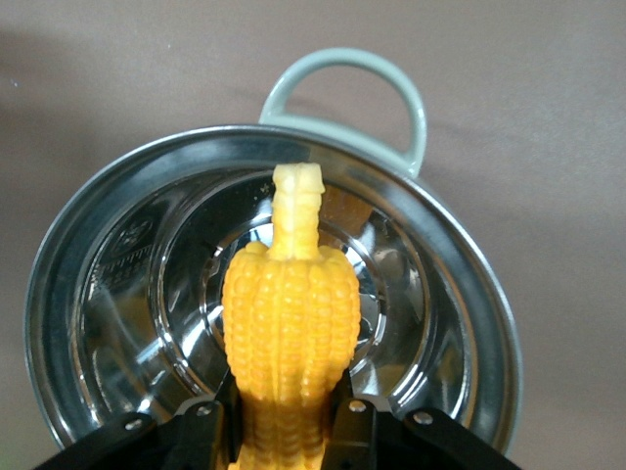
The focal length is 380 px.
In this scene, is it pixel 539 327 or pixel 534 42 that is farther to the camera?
pixel 539 327

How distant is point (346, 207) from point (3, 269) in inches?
12.63

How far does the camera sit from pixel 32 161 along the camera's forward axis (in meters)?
0.30

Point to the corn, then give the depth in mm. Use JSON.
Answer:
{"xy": [290, 318], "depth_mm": 120}

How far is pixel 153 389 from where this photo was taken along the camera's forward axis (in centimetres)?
22.4

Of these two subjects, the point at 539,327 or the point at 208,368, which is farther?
the point at 539,327

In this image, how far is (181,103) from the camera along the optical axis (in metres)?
0.28

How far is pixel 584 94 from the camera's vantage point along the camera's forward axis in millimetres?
246

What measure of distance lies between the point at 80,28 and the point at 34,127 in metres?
0.09

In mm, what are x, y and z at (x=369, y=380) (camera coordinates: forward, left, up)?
(247, -35, -94)

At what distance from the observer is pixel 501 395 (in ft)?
0.54

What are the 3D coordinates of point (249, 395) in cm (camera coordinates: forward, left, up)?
(12.8, 2.2, -5.4)

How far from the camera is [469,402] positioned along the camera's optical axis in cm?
17.7

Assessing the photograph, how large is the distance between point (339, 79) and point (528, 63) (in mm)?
124

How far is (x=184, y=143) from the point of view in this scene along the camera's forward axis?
0.518 feet

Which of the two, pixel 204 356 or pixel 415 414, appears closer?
pixel 415 414

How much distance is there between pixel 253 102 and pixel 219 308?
0.486ft

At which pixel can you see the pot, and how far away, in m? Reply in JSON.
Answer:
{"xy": [468, 293], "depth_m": 0.159}

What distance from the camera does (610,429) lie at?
11.67 inches
